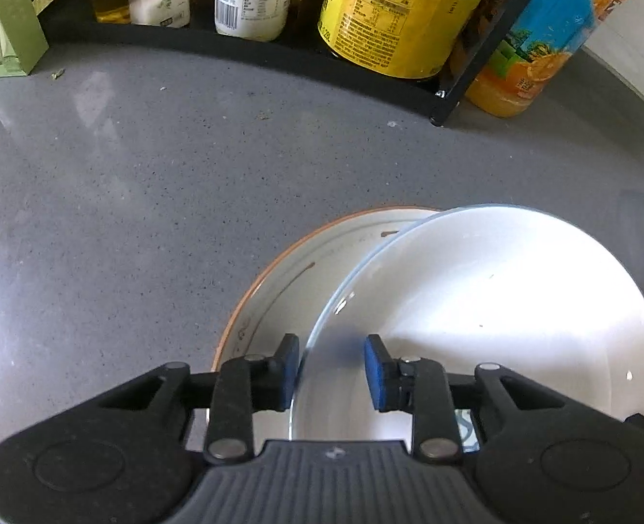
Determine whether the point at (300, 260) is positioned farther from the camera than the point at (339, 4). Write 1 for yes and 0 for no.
0
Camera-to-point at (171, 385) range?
81 millimeters
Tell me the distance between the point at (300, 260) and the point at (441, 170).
138 millimeters
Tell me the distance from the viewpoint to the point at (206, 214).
196 millimeters
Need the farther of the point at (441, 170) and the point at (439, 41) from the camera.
the point at (441, 170)
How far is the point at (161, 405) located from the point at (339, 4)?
233 millimeters
